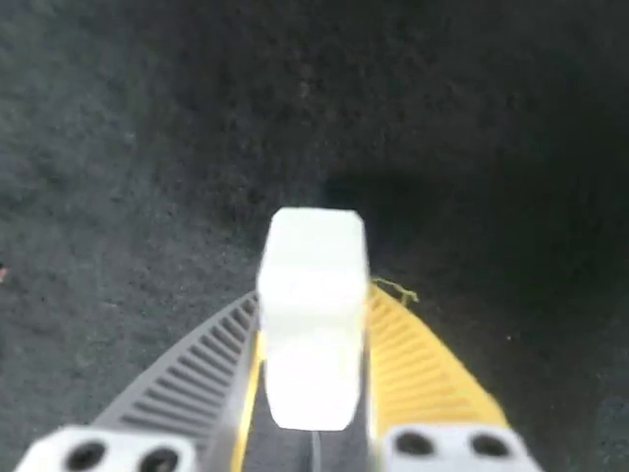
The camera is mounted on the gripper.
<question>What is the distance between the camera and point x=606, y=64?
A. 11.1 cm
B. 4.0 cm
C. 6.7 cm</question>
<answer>A.</answer>
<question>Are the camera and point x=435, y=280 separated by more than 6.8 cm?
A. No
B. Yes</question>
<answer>B.</answer>
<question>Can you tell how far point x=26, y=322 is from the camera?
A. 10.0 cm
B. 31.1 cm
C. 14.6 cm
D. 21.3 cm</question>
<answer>C.</answer>
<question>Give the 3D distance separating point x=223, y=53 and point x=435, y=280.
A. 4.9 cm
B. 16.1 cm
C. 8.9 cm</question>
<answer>C.</answer>
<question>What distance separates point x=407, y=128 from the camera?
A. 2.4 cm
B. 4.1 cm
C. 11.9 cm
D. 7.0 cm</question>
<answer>C.</answer>
